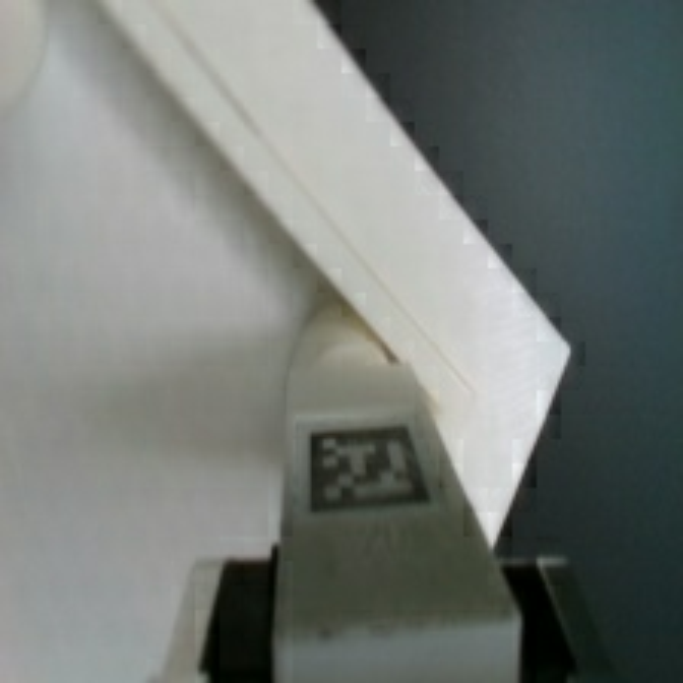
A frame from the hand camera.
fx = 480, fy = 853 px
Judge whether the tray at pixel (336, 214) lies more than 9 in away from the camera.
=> no
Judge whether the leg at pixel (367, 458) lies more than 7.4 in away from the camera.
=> no
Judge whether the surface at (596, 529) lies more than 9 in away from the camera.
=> no
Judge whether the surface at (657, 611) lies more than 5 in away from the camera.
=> yes
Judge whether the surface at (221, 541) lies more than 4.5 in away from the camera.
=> yes
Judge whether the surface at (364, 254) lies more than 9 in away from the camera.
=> no
